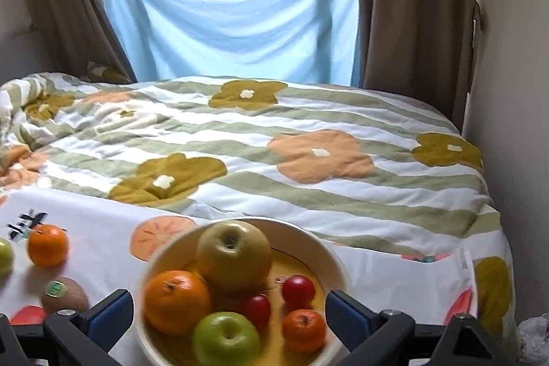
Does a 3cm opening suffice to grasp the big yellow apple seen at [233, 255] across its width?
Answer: No.
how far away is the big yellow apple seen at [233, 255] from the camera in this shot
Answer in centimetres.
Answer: The distance from the camera to the big yellow apple seen at [233, 255] is 28.6cm.
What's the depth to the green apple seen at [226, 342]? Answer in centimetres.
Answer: Relative to the camera, the green apple seen at [226, 342] sits at a depth of 23.2cm.
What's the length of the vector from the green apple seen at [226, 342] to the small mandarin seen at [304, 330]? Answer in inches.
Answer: Measured in 3D, the distance from the green apple seen at [226, 342] to the small mandarin seen at [304, 330] is 2.6in.
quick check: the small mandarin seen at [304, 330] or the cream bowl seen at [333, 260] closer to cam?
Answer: Looking at the small mandarin seen at [304, 330] and the cream bowl seen at [333, 260], what sits nearer the lens is the small mandarin.
